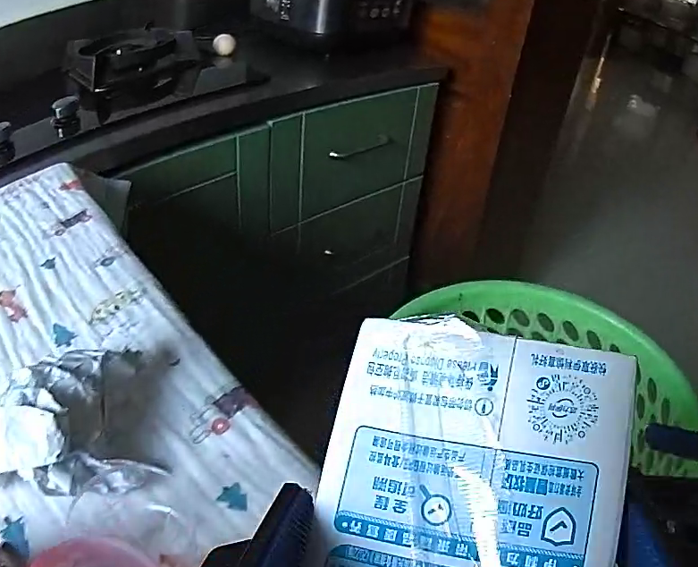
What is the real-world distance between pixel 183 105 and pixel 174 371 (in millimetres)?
544

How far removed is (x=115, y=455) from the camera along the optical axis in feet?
0.969

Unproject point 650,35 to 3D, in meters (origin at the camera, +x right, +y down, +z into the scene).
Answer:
(2.723, -2.508, 4.367)

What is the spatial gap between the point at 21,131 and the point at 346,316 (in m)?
0.790

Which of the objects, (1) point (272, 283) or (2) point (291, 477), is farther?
(1) point (272, 283)

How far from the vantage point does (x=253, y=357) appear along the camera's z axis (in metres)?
1.084

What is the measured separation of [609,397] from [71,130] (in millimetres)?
788

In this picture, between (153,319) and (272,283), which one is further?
(272,283)

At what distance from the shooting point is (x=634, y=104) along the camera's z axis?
3.594 meters

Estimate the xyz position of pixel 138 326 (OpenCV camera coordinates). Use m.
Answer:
(-0.154, 0.027, 0.381)

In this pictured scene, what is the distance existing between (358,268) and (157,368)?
84.2 cm

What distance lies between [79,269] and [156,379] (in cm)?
15.5

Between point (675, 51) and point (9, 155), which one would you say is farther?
point (675, 51)

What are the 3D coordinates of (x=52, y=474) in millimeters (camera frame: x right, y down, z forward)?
(-160, 91, 247)

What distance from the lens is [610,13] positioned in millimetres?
4368

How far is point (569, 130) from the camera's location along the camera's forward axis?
9.487 ft

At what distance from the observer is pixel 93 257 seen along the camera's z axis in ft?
1.456

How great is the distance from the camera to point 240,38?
3.447ft

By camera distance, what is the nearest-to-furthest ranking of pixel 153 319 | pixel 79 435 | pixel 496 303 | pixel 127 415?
pixel 79 435
pixel 127 415
pixel 153 319
pixel 496 303

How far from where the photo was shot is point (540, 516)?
9.4 centimetres

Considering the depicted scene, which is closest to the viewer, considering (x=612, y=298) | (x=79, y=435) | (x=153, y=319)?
(x=79, y=435)

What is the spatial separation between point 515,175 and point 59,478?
1.117 metres

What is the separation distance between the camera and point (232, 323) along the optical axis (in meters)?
0.995
